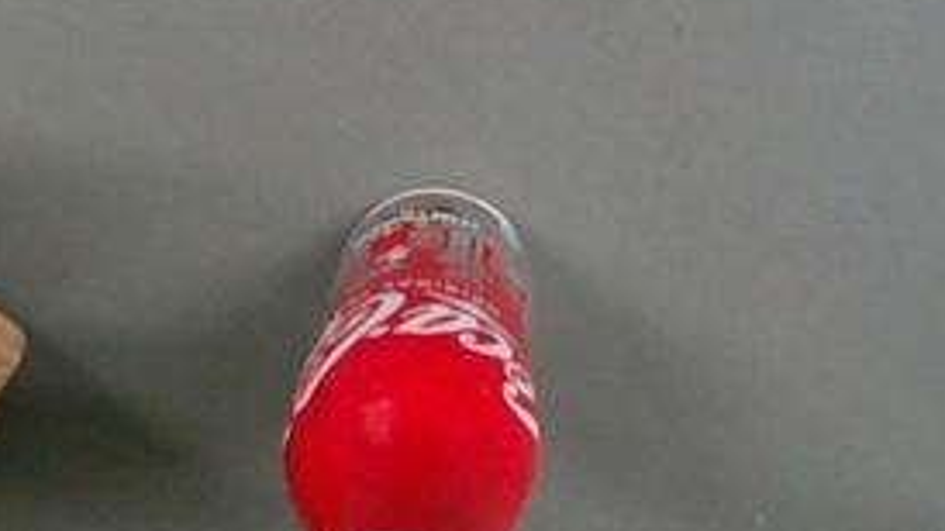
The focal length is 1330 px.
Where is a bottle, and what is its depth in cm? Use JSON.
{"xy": [415, 470], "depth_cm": 24.4}
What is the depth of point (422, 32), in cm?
35.4
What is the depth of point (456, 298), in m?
0.293
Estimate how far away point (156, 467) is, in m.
0.396
